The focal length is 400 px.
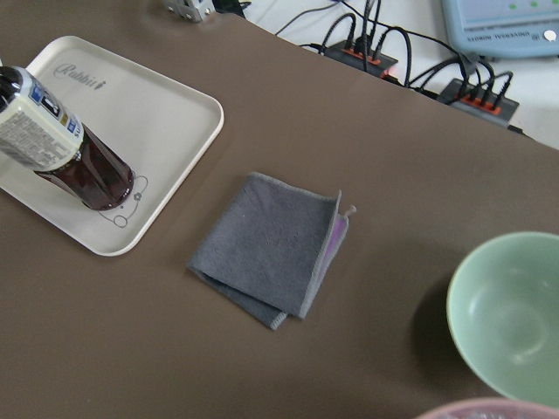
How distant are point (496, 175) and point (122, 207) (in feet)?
1.34

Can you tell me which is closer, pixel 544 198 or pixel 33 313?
pixel 544 198

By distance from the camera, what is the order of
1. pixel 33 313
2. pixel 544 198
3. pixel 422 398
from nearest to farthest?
pixel 422 398
pixel 544 198
pixel 33 313

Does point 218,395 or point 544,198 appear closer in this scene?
point 218,395

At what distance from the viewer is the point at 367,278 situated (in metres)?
0.39

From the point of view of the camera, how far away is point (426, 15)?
0.65 metres

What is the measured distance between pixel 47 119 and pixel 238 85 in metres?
0.24

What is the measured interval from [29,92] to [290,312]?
29.1 centimetres

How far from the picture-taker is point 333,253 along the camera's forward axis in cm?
39.9

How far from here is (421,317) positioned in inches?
14.54

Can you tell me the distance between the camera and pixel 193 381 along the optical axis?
1.233 feet

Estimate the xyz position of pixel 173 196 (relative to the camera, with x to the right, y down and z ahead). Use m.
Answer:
(-0.123, -0.013, 0.462)

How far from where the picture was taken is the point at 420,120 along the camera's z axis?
455mm

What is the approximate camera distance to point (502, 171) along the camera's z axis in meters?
0.42

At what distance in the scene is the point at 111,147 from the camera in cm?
50.3

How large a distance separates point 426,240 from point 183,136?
0.996ft

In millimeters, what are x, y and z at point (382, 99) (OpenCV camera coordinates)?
(119, -127, 474)

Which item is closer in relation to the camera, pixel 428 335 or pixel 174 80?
pixel 428 335

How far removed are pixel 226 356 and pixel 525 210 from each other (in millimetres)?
322

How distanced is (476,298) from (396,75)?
0.38 m

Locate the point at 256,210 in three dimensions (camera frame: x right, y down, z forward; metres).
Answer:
(-0.026, 0.003, 0.433)

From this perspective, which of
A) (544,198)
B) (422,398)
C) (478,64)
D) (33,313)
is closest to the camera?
(422,398)

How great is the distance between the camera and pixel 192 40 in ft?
1.83
